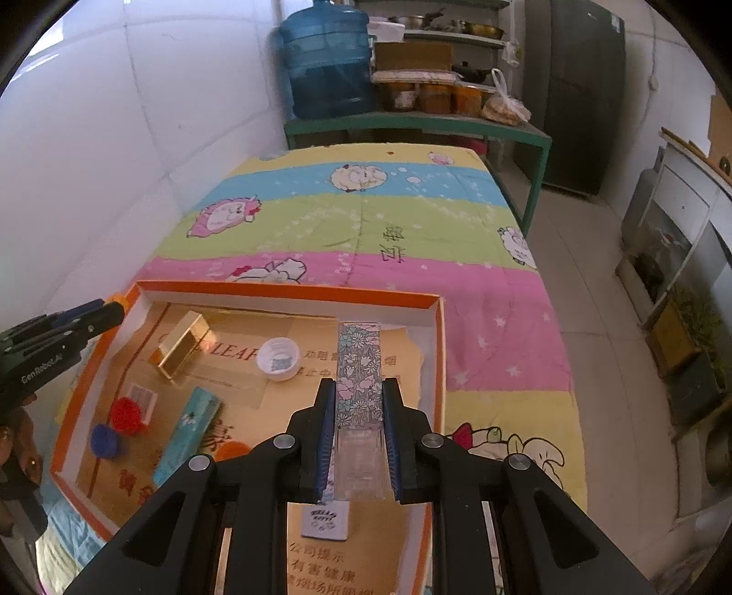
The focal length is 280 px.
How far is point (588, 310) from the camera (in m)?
0.832
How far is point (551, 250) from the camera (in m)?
1.060
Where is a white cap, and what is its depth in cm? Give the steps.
Pixel: (277, 359)
Edges: (264, 373), (295, 342)
Size in the image = sqrt((295 - 264)**2 + (373 - 342)**2) = 44 px
True size ~ 3.0 cm
Depth = focal length * true size / size in the image = 280 * 3.0 / 44 = 19.1 cm
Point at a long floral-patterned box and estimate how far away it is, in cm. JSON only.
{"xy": [358, 371], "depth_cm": 12.0}
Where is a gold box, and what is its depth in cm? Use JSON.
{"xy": [182, 345], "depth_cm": 19.4}
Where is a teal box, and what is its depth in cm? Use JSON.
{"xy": [187, 435], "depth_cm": 14.7}
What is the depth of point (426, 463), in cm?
7.3
